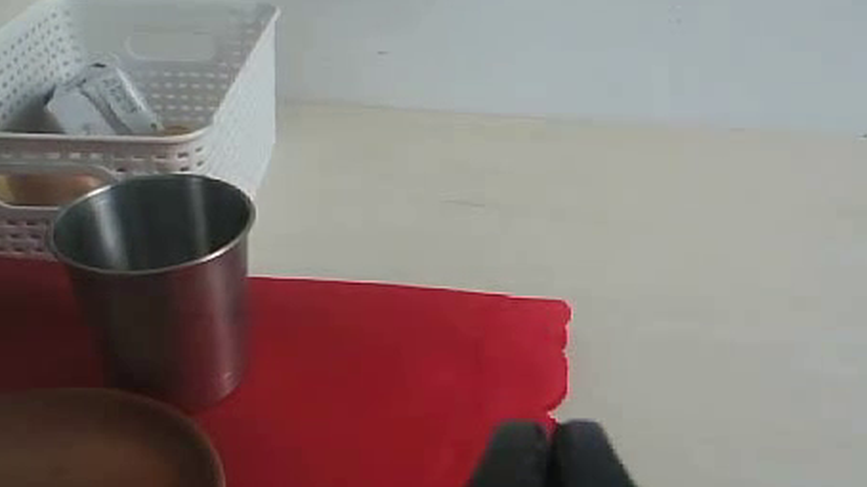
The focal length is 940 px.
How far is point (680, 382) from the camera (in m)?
0.444
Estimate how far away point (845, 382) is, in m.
0.451
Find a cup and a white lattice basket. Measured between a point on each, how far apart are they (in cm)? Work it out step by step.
Cup: at (153, 247), depth ≈ 41.8 cm
White lattice basket: at (195, 54), depth ≈ 62.6 cm
Offset across the image ≈ 13.6 cm
Depth offset = 62.6 − 41.8 = 20.8 cm
Total distance = √(offset across the image² + depth offset²) = √(13.6² + 20.8²) = 24.9 cm
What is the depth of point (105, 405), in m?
0.377
